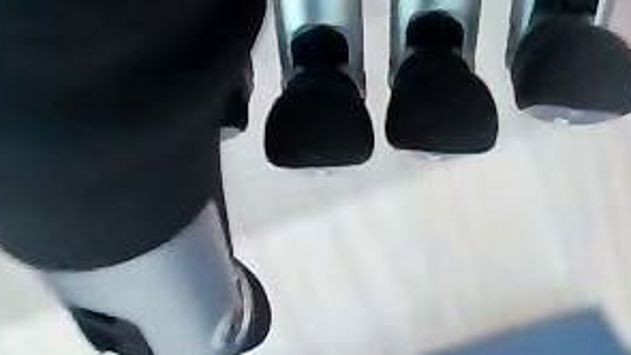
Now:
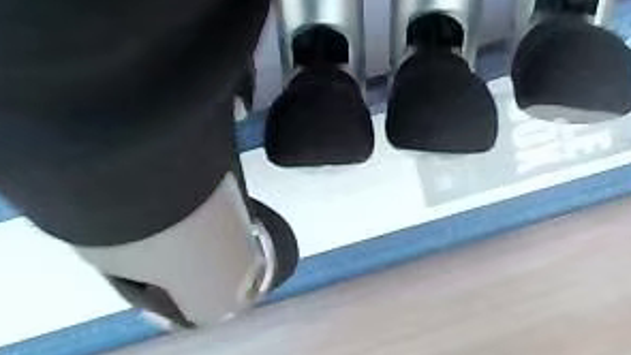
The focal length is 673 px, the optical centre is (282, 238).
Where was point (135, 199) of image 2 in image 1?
on the gripper
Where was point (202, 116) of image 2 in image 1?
on the gripper
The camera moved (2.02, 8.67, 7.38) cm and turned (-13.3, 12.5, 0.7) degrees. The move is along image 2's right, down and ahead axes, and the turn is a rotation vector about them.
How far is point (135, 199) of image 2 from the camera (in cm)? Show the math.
In image 1: it moves with the camera, so can't triangulate
Depth by eye ≈ 7.4 cm
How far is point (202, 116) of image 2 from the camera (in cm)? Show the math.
In image 1: it moves with the camera, so can't triangulate
Depth by eye ≈ 6.8 cm
